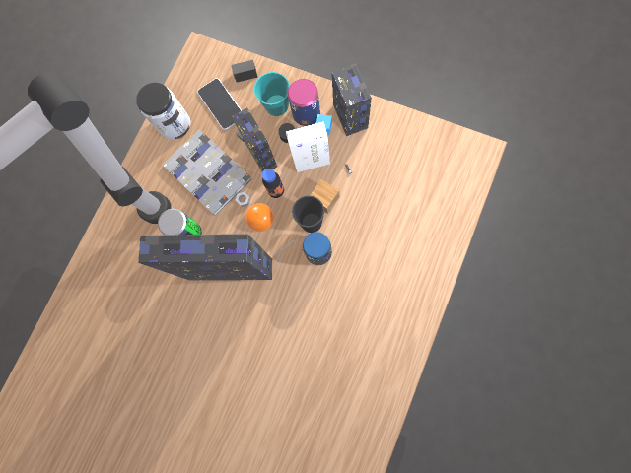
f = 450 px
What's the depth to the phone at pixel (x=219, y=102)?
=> Around 1197 millimetres.
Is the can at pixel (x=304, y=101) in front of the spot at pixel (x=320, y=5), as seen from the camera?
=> Yes.
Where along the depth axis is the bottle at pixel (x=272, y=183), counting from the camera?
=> Around 1050 millimetres.
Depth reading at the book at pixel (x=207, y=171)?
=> Around 1149 millimetres.
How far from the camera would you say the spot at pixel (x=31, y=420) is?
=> Around 1063 millimetres.
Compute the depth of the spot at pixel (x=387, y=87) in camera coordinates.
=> Around 2176 millimetres.
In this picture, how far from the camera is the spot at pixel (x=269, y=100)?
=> Around 1194 millimetres.
